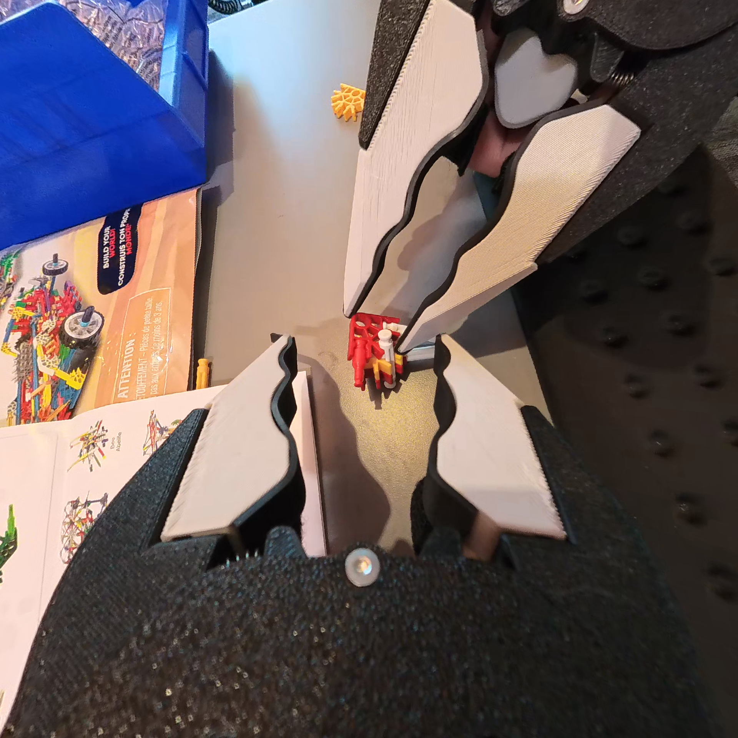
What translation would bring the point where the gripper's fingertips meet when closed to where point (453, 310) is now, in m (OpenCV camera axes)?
(0.033, -0.008, -0.029)

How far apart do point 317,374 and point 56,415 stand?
168 mm

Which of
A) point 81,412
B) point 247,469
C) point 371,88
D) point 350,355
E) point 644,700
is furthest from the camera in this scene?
point 81,412

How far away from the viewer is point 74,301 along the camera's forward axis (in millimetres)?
215

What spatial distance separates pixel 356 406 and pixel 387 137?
0.11m

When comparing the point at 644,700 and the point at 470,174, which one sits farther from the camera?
the point at 470,174

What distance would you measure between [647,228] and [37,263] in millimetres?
384

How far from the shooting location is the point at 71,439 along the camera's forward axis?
171mm

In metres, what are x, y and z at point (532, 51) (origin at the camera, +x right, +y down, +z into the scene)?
(0.051, -0.099, 0.096)

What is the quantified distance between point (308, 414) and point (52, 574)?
145 millimetres

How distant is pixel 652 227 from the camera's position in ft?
0.45

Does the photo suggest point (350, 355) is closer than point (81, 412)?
Yes

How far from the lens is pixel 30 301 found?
8.89 inches

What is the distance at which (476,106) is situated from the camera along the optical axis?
3.65 inches

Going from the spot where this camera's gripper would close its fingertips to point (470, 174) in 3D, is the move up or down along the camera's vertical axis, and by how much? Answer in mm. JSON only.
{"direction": "up", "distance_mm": 104}

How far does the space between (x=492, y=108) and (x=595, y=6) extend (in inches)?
1.82

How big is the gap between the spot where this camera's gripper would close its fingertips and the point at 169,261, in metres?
0.14

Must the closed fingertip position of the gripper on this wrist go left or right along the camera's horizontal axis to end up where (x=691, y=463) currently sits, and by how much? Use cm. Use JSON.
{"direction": "right", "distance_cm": 11.4}

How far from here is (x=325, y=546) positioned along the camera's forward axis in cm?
14.0

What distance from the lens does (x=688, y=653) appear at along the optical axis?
0.10 metres

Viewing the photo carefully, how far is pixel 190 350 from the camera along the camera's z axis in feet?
0.59

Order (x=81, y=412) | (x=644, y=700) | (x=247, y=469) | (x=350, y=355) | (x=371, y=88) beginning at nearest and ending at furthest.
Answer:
1. (x=644, y=700)
2. (x=247, y=469)
3. (x=371, y=88)
4. (x=350, y=355)
5. (x=81, y=412)

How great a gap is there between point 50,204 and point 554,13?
0.32 metres

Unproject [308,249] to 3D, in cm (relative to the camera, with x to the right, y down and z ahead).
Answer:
(-3.9, -7.7, 19.8)

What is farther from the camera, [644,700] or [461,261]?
[461,261]

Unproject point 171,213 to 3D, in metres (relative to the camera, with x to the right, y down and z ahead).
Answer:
(-0.132, -0.103, 0.206)

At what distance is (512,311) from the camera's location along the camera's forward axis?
160 millimetres
